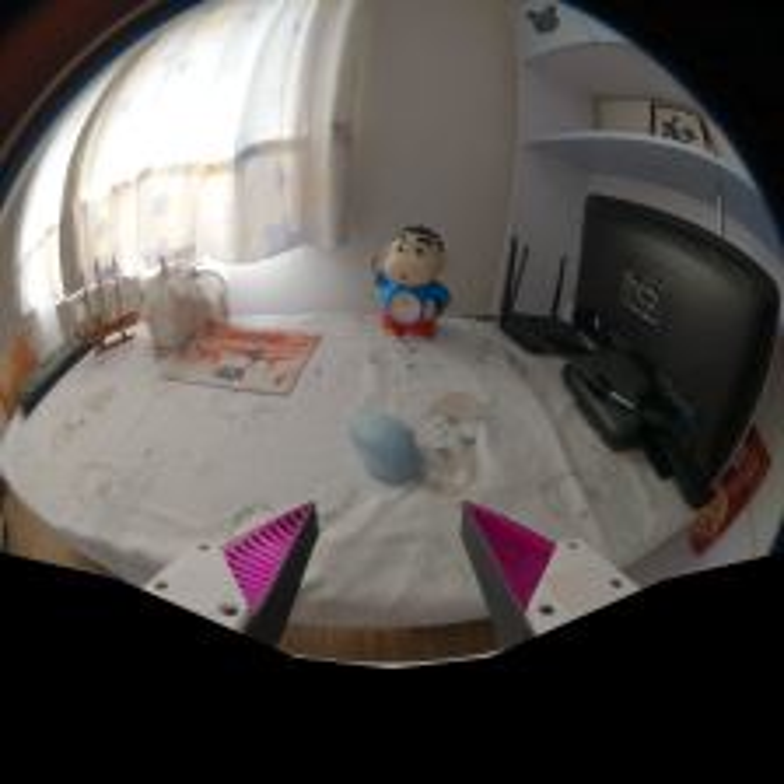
Prompt: Tell me if the mouse @ x=386, y=449 would slide into a 3 centimetres opening without touching the sides. Write 1 for yes and 0 for no.
Response: 0

